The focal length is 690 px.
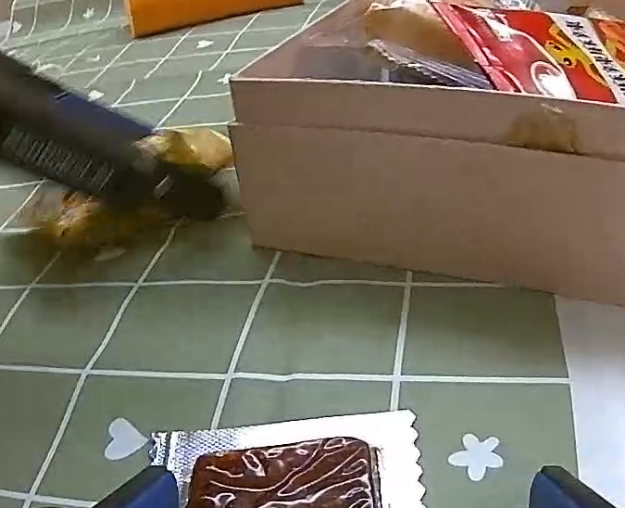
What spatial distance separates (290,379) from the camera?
7.76 inches

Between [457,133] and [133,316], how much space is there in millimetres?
125

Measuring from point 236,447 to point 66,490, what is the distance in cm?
5.0

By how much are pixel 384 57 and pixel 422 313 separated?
10.1 centimetres

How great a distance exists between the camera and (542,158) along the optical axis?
0.193 meters

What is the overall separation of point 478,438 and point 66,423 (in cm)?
12.1

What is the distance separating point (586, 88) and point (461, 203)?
0.062m

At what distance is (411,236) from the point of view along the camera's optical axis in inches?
8.96

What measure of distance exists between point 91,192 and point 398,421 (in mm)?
117

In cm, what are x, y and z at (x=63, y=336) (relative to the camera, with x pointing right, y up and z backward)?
(-8.8, -2.7, -23.1)

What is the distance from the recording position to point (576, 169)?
19.0cm

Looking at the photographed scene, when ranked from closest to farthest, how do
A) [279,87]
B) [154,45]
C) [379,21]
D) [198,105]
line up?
[279,87] → [379,21] → [198,105] → [154,45]

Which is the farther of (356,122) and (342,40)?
(342,40)

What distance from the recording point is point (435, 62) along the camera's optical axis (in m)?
0.254

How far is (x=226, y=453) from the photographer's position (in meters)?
0.175

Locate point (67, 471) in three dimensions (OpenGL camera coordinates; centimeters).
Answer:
(-7.0, -6.0, -17.9)

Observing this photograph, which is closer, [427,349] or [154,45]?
[427,349]

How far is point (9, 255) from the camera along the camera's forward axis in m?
0.286

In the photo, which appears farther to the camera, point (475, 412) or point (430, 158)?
point (430, 158)

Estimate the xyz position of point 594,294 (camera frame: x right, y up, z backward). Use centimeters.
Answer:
(9.0, -1.2, -20.8)

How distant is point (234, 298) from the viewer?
0.235 m

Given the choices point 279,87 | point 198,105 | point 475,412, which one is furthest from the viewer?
point 198,105

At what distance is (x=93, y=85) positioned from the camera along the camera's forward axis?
0.472 metres
